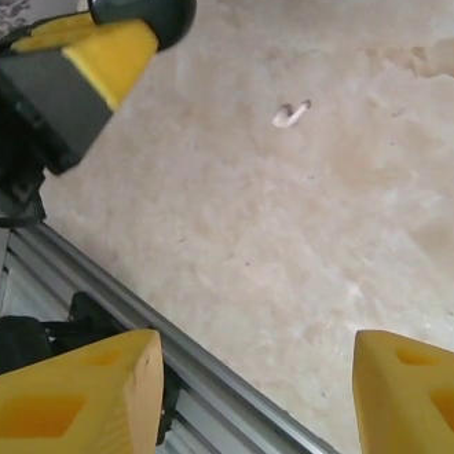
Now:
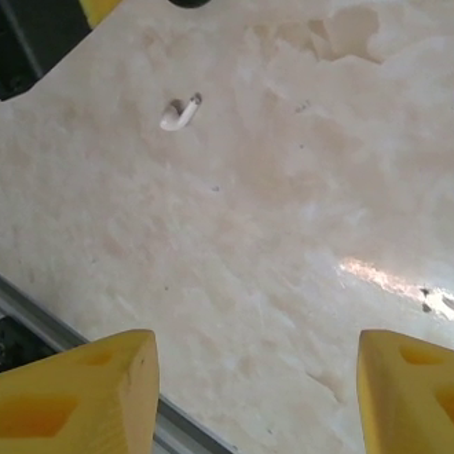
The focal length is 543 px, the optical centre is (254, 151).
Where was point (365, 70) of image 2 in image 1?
[453, 86]
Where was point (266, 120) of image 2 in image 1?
[364, 122]
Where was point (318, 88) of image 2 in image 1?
[413, 99]
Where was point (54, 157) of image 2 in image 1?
[163, 149]
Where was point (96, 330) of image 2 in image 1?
[171, 304]
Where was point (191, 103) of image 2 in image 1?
[302, 107]
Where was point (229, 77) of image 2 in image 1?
[337, 88]
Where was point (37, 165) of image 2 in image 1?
[145, 156]
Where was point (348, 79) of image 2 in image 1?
[439, 92]
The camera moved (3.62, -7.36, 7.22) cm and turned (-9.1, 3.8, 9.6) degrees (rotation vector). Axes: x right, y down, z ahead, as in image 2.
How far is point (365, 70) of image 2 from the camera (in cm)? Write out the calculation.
Same point in image 1: (453, 86)
Lens distortion: small
Without the rotation = (453, 86) rotated by (9.1, -3.8, -9.6) degrees = (399, -31)
Shift in y = -31 - 70 = -101 px
Pixels from centre = -31 - 151 = -182 px
Depth = (focal length * move down - pixels from centre * move ahead) / shift = (543 * (-7.36) - (-182) * 7.22) / (-101) = (-3996.48 - (-1314.04)) / (-101) = -2682.44 / (-101) = 26.6 cm
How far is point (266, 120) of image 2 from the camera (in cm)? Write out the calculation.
Same point in image 1: (364, 122)
Lens distortion: small
Without the rotation = (364, 122) rotated by (9.1, -3.8, -9.6) degrees = (315, 20)
Shift in y = 20 - 120 = -100 px
Pixels from centre = 20 - 151 = -131 px
Depth = (focal length * move down - pixels from centre * move ahead) / shift = (543 * (-7.36) - (-131) * 7.22) / (-100) = (-3996.48 - (-945.82)) / (-100) = -3050.66 / (-100) = 30.5 cm
